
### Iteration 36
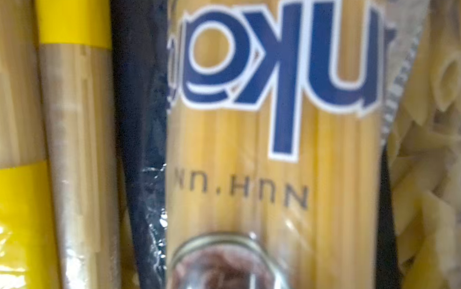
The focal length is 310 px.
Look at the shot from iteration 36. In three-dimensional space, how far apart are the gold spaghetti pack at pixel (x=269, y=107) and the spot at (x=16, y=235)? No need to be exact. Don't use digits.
One hundred fourteen millimetres.
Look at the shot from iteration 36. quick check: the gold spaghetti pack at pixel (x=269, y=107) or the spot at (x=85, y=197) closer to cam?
The gold spaghetti pack at pixel (x=269, y=107).

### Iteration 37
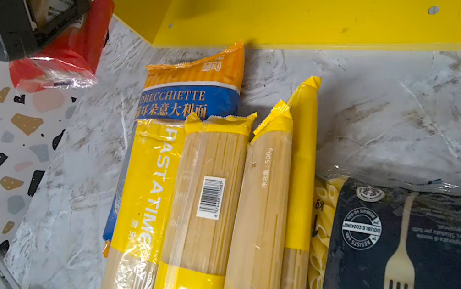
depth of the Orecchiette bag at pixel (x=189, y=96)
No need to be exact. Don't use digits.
Three hundred ninety-nine millimetres.
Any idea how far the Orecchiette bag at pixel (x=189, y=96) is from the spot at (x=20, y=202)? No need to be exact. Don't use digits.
Five hundred fifty-one millimetres.
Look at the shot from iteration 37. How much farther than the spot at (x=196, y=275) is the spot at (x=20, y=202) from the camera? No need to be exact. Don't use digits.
Four hundred thirty-four millimetres.
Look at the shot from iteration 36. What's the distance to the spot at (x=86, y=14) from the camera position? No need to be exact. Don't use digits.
One hundred twenty-one millimetres.
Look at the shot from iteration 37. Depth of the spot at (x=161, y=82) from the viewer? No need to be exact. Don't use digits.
Four hundred thirty-six millimetres.
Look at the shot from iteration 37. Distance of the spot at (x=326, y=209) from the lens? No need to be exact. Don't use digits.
Two hundred fifty-five millimetres.
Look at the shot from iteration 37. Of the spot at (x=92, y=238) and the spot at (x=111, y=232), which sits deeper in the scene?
The spot at (x=92, y=238).
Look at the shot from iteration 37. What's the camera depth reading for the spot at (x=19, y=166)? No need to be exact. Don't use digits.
Seven hundred fifteen millimetres.
